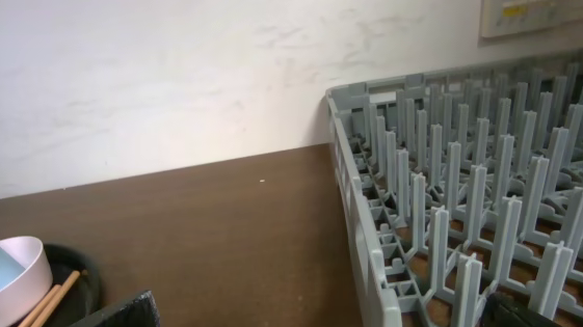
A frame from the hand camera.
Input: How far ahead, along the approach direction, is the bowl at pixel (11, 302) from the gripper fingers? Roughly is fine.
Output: around 168 millimeters
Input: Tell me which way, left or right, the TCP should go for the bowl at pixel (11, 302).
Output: left
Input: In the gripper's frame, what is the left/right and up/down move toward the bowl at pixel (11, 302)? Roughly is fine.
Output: left 288 millimeters, then down 161 millimeters
